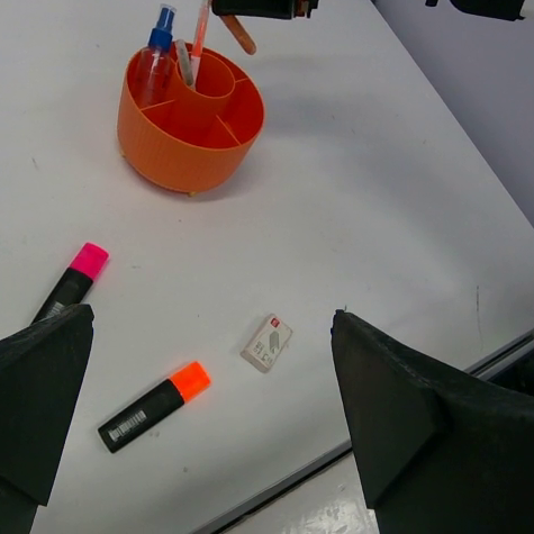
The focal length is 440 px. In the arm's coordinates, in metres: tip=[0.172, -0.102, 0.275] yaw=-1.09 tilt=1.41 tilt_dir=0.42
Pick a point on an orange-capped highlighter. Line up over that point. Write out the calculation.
Orange-capped highlighter: at (173, 392)
Going straight down, the gripper lands at: (109, 432)
Offset right in the picture ≈ 0.050 m
Offset up in the picture ≈ 0.036 m
Picture right, in the arm's axes = (cos(yaw), sin(yaw)) = (cos(-1.09), sin(-1.09)) = (0.462, -0.887)
Picture up, in the arm's axes = (-sin(yaw), cos(yaw)) = (0.887, 0.462)
Move = offset right × picture right + offset up × picture up = 0.050 × (0.462, -0.887) + 0.036 × (0.887, 0.462) = (0.055, -0.028) m
New position = tip + move = (0.172, -0.102) + (0.055, -0.028) = (0.227, -0.130) m
Distance to move = √(0.055² + (-0.028)²) = 0.062 m
Already lined up (within 0.02 m)? 0.062 ≥ 0.02, so no
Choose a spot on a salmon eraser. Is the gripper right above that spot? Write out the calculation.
Salmon eraser: at (270, 337)
Going straight down, the gripper lands at: (109, 432)
Offset right in the picture ≈ 0.151 m
Offset up in the picture ≈ 0.105 m
Picture right, in the arm's axes = (cos(yaw), sin(yaw)) = (cos(-1.09), sin(-1.09)) = (0.462, -0.887)
Picture up, in the arm's axes = (-sin(yaw), cos(yaw)) = (0.887, 0.462)
Move = offset right × picture right + offset up × picture up = 0.151 × (0.462, -0.887) + 0.105 × (0.887, 0.462) = (0.163, -0.085) m
New position = tip + move = (0.172, -0.102) + (0.163, -0.085) = (0.335, -0.187) m
Distance to move = √(0.163² + (-0.085)²) = 0.184 m
Lined up (within 0.02 m)? 0.184 ≥ 0.02, so no
